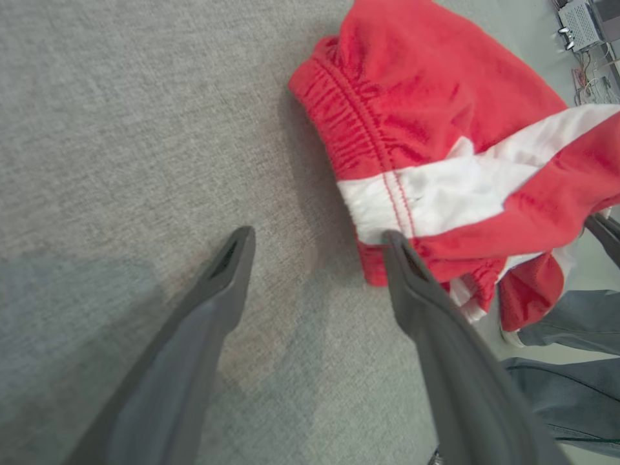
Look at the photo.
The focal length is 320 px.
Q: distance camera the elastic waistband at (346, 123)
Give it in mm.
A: 97 mm.
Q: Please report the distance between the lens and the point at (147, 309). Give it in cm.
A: 8.7 cm.
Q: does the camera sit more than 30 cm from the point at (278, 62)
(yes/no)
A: No.
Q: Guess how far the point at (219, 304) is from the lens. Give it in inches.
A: 3.0 in.
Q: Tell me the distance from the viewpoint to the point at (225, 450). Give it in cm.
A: 9.6 cm.
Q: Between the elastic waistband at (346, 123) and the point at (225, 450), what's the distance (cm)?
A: 10.7 cm.
